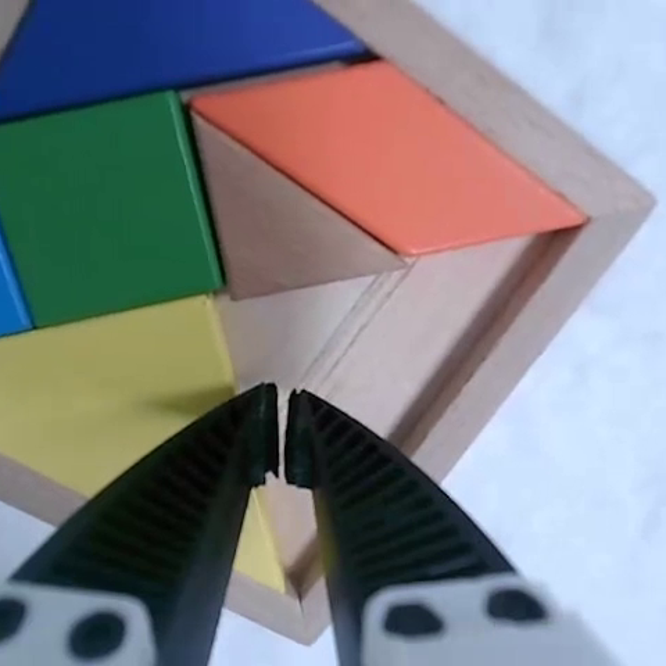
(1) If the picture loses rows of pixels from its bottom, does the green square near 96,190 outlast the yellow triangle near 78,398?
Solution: yes
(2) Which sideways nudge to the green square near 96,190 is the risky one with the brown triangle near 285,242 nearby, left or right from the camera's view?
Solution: right
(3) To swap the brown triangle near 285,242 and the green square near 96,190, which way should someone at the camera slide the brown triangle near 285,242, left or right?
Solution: left
